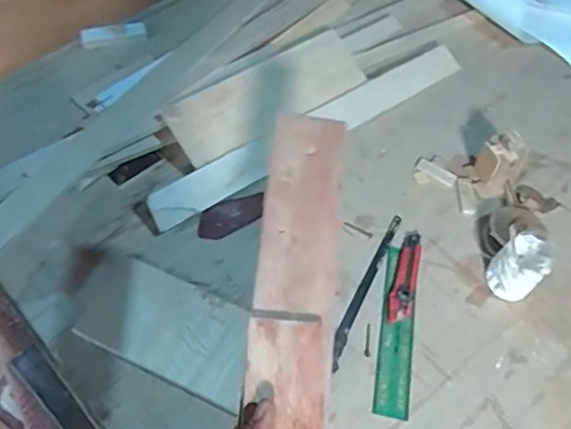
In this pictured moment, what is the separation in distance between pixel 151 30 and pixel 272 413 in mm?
883

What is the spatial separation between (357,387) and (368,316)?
0.339 ft

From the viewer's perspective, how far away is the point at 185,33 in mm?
1043

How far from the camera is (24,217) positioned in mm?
725

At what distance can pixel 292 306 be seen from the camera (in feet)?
1.451

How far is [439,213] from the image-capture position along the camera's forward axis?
0.922 metres

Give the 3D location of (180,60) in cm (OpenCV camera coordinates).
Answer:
(-18.3, -26.8, 97.8)

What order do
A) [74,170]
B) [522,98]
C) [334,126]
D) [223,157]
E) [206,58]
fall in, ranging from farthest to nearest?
[522,98], [206,58], [223,157], [74,170], [334,126]

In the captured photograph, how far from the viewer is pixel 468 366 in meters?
0.779

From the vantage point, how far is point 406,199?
928 mm

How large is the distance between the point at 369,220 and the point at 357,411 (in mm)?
301

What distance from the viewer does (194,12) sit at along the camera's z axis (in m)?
1.110

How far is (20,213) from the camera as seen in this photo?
2.420 ft

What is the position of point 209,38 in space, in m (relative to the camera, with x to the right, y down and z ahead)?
(-0.140, -0.322, 1.034)

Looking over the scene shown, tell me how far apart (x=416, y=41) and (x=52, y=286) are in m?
0.816

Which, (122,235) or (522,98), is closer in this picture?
(122,235)

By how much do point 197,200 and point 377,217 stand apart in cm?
28.7

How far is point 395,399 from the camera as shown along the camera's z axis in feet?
2.441

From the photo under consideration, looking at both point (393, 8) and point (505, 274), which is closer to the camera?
point (505, 274)

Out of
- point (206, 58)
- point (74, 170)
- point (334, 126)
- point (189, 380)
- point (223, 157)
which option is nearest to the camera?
point (334, 126)

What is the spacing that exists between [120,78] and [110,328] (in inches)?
18.80

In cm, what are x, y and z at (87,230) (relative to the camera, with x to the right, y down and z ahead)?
(-30.2, 2.4, 85.0)

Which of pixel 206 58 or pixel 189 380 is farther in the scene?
pixel 206 58
